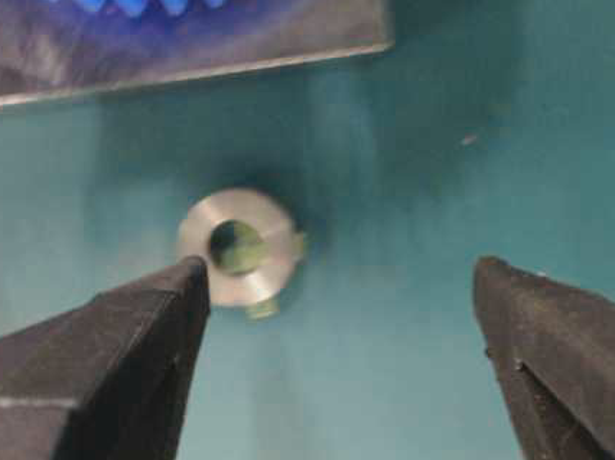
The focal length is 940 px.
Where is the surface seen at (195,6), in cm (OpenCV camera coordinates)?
(-2.0, -4.0, 16.7)

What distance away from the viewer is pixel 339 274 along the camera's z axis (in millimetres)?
194

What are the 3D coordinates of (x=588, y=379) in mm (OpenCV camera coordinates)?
(32, 17, 106)

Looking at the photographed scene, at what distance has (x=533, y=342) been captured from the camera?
0.125 metres

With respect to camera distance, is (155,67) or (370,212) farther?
(370,212)

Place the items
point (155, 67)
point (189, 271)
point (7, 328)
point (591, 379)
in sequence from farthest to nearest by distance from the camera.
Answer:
point (7, 328)
point (155, 67)
point (189, 271)
point (591, 379)

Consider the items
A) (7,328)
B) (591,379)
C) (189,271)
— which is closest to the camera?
(591,379)

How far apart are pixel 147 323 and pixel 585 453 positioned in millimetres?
60

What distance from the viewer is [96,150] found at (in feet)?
0.622

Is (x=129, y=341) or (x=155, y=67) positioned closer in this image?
(x=129, y=341)

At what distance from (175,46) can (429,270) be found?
0.069 meters

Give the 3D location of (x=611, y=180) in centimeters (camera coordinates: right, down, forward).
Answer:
(6.3, -1.0, 19.6)

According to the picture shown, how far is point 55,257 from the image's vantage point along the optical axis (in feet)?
0.625

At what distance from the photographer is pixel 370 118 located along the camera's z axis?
0.192m

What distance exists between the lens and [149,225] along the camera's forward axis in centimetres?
19.1

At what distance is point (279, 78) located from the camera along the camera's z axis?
0.190 metres

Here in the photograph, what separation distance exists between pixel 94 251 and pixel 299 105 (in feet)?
0.168

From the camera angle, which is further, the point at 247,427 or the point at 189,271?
the point at 247,427

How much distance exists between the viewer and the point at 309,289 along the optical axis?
0.637 ft

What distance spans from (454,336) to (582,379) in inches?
3.50

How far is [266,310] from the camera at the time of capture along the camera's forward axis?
0.636 feet
